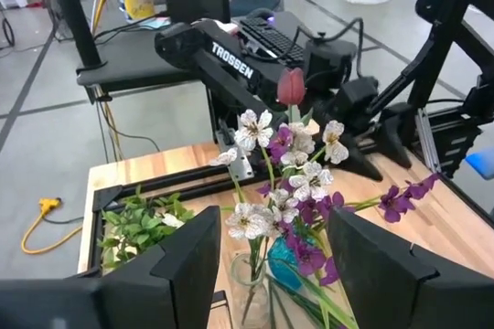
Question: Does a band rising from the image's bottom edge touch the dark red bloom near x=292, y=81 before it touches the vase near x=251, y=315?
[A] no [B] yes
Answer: [A] no

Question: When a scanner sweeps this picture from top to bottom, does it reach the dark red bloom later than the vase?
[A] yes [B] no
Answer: [B] no

